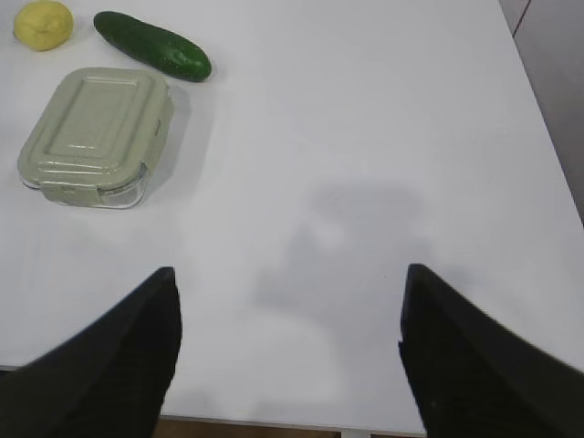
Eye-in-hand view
the lunch box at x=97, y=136 left-right relation to gripper	left
